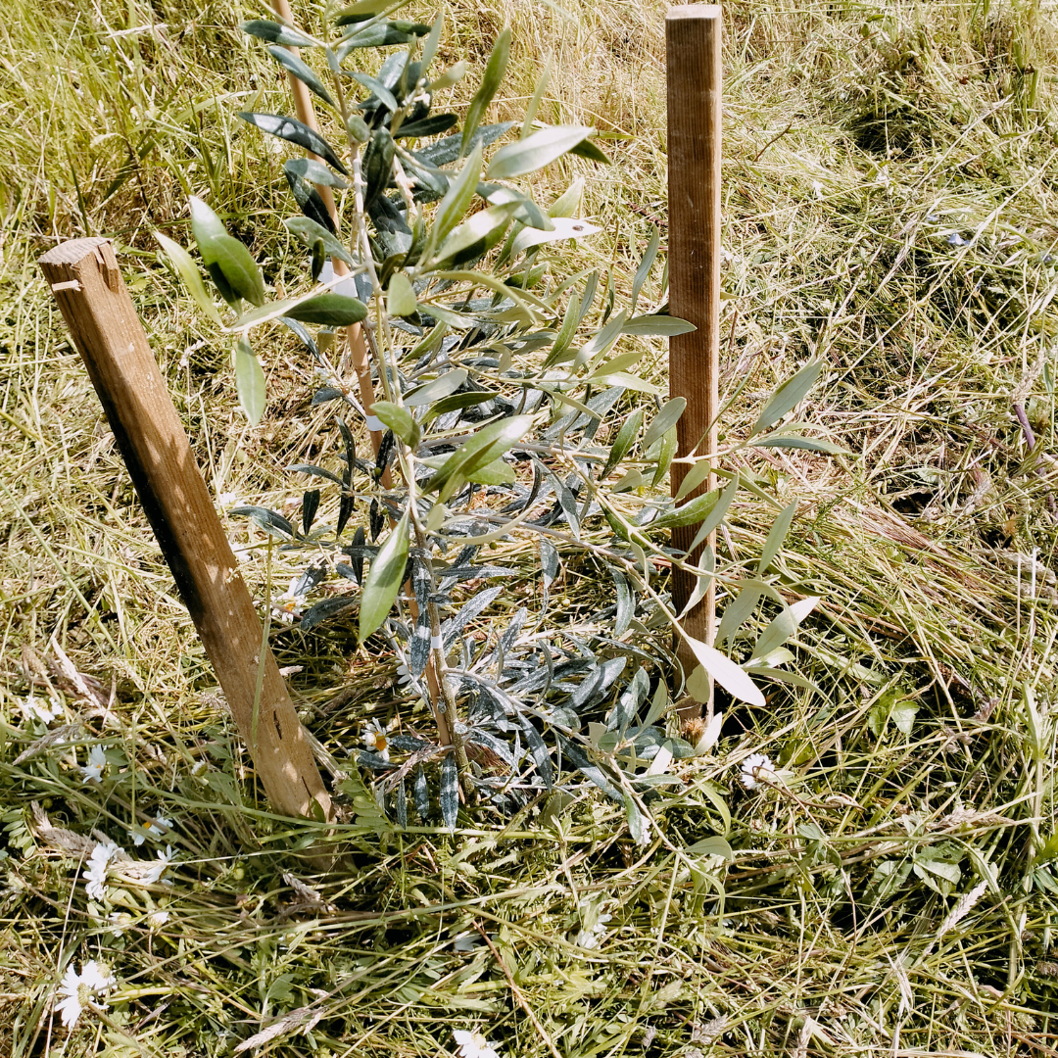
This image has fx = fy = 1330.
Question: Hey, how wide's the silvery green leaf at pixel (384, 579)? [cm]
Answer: 1.7 centimetres

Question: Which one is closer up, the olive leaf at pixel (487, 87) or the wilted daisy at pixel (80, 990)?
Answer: the olive leaf

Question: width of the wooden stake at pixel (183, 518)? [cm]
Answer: 3.7 centimetres

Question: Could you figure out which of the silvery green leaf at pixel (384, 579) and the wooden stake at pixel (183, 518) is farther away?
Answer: the wooden stake

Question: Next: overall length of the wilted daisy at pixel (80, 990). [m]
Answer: 0.043 metres

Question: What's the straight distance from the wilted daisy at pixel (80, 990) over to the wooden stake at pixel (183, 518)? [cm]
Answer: 33.7 centimetres

